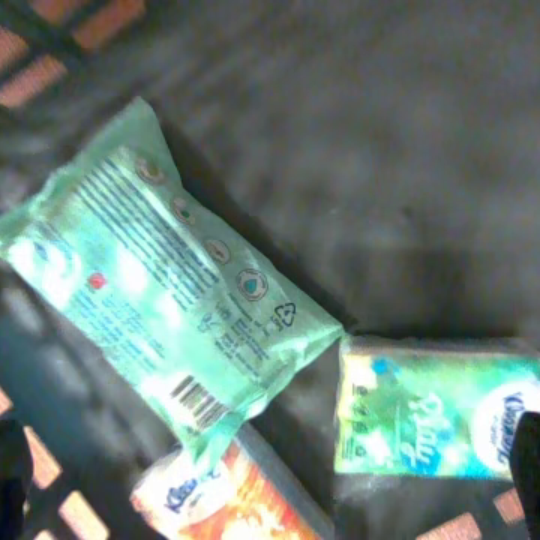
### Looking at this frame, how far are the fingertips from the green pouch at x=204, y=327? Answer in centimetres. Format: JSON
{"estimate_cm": 9.5}

